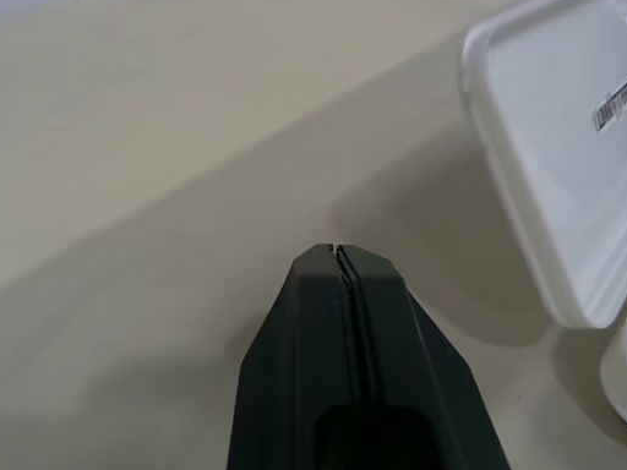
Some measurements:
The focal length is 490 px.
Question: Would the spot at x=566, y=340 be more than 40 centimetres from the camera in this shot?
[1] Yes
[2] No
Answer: [2]

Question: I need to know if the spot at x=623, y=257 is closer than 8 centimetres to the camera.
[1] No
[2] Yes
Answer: [1]

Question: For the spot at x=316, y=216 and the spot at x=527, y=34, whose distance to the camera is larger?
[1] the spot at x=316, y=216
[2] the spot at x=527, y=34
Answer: [1]

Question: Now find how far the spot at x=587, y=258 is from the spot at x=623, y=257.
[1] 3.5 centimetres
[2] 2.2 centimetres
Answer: [2]

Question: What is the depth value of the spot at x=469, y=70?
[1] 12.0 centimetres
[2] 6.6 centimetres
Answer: [1]

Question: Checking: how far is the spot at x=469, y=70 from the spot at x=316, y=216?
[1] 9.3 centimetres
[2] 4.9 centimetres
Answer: [1]

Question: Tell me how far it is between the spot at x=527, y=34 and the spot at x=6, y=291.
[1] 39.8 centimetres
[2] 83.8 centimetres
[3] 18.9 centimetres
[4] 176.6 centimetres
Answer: [3]

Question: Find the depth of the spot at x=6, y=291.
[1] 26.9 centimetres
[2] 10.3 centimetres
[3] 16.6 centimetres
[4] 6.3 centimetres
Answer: [3]

